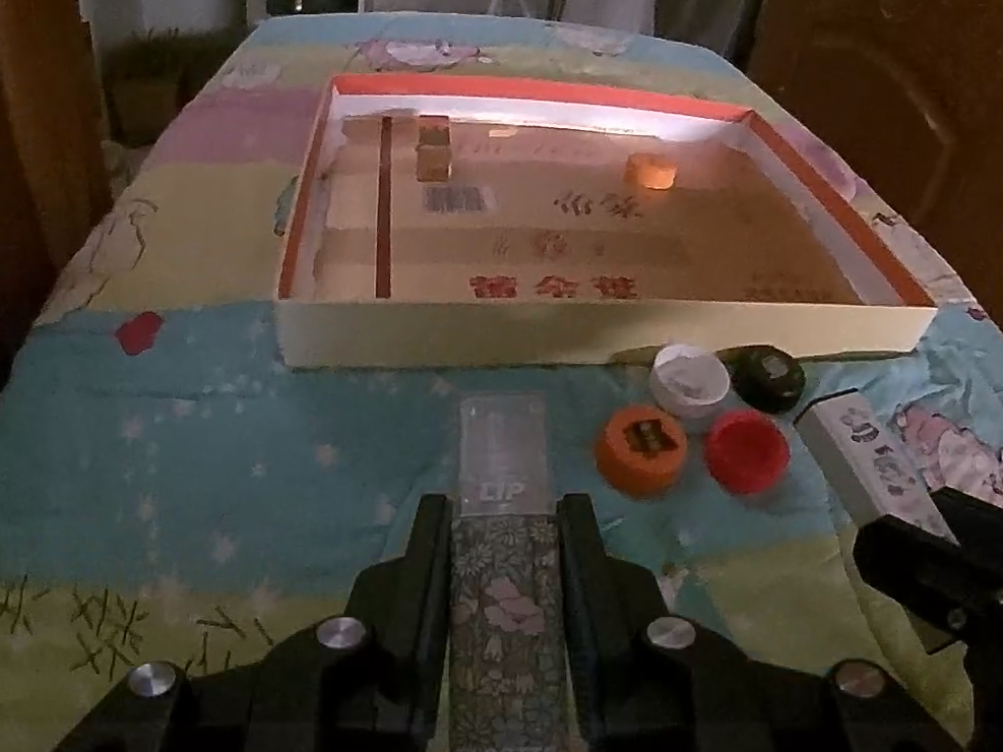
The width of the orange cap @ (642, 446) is 30 millimeters.
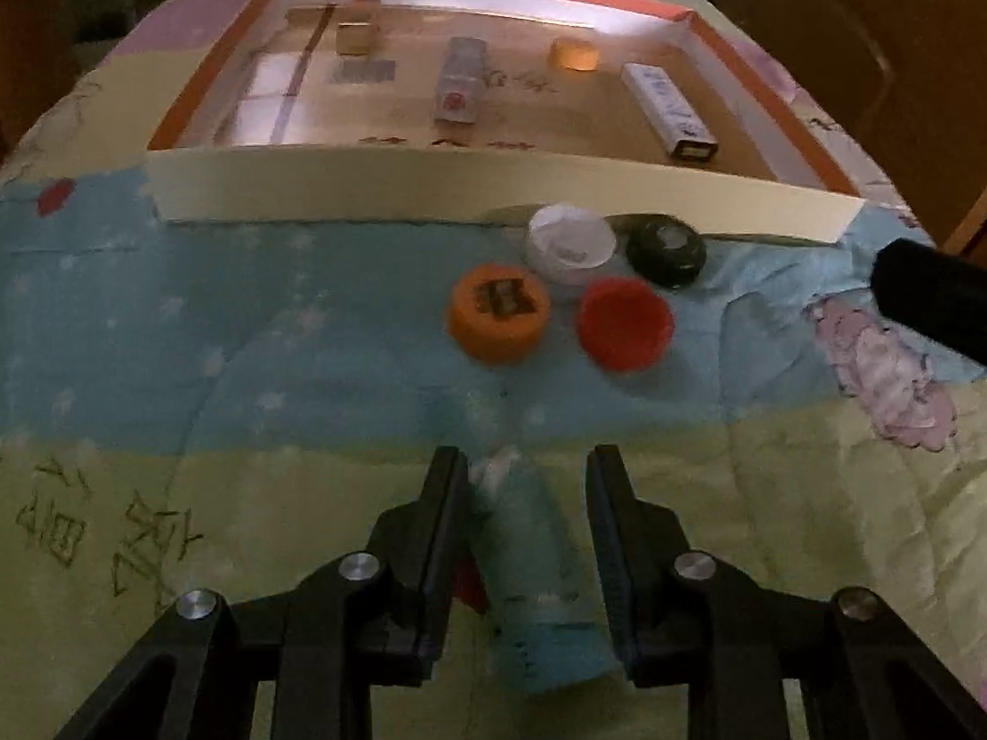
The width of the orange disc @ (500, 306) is 29 millimeters.
